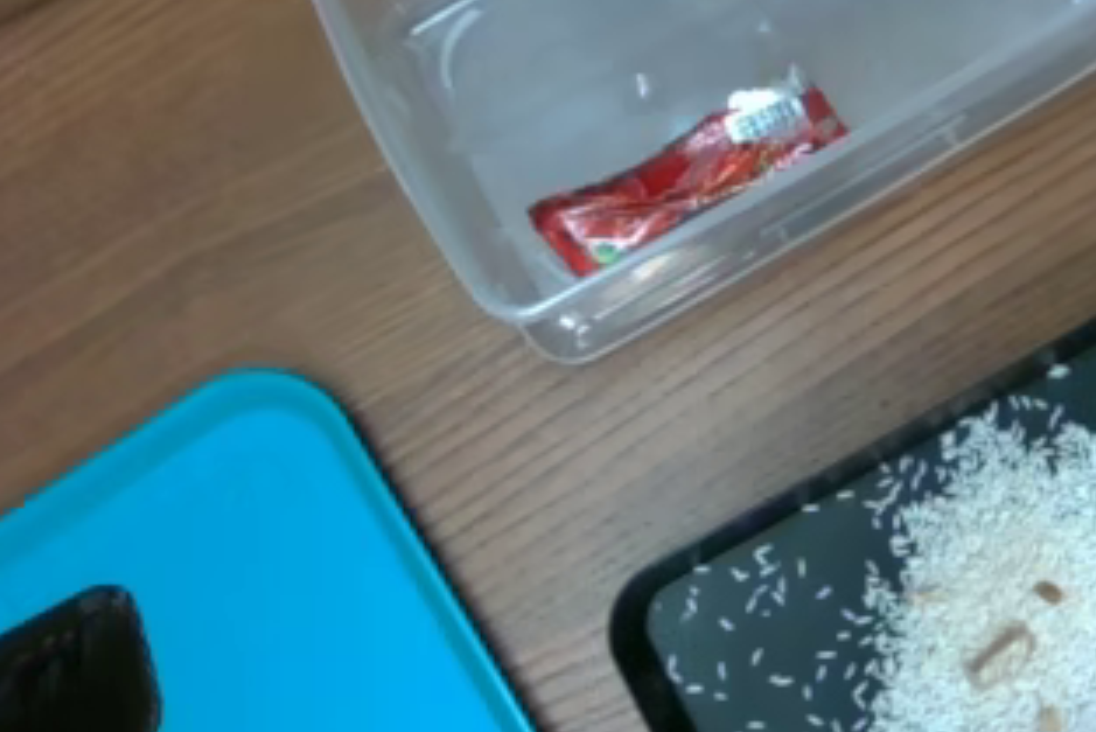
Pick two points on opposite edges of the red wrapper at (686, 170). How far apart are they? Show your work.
True span ≈ 13.3 cm
Endpoints: (550, 245), (820, 98)
Span in the image = √((820 − 550)² + (245 − 98)²) = 307 px
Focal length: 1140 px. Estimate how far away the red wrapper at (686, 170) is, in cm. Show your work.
Depth = focal length × true span / span in the image = 1140 × 13.3 / 307 = 49.4 cm
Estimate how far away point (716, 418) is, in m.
0.48
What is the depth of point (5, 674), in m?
0.08
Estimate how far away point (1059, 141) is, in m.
0.50
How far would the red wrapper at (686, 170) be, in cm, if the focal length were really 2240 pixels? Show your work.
Depth = focal length × true span / span in the image = 2240 × 13.3 / 307 = 97.0 cm
